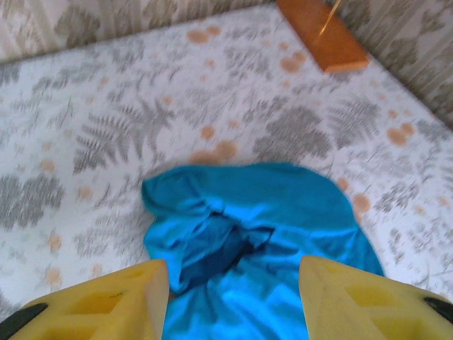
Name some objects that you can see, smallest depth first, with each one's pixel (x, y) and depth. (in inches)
- blue cloth: [233, 241], 12.1 in
- orange wooden board: [335, 49], 22.0 in

